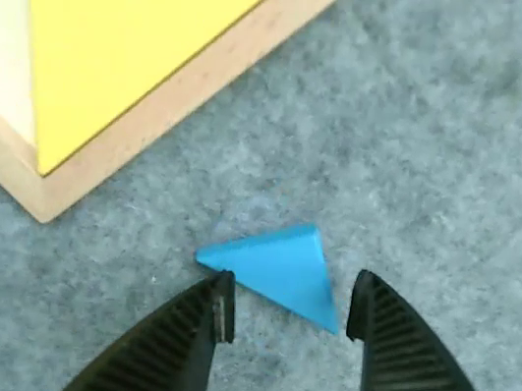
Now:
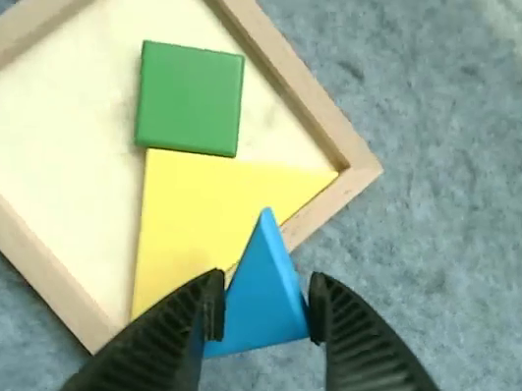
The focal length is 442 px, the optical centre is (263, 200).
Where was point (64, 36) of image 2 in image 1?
out of view
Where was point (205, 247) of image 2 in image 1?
[131, 14]
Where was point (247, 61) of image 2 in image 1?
out of view
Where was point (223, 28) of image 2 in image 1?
out of view
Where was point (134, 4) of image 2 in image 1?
out of view
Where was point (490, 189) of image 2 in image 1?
out of view
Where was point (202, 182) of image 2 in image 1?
out of view
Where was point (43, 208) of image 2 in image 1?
out of view
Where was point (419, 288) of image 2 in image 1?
[474, 93]
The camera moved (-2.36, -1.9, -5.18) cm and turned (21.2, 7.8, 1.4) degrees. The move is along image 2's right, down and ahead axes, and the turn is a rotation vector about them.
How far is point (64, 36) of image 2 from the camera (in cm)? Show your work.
Same point in image 1: out of view, so can't triangulate
Depth by eye ≈ 15.3 cm
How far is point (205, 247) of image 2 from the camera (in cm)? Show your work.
Same point in image 1: (131, 14)
Lens distortion: small
Without the rotation = (131, 14) rotated by (-21.2, -7.8, -1.4) degrees = (73, 187)
Disparity in x = 73 - 205 = -132 px
Pixels from centre = 73 - 263 = -190 px
Depth = (focal length × move right - pixels from centre × move ahead) / disparity = (442 × (-2.36) - (-190) × (-5.18)) / (-132) = (-1043.12 - 984.2) / (-132) = -2027.32 / (-132) = 15.4 cm
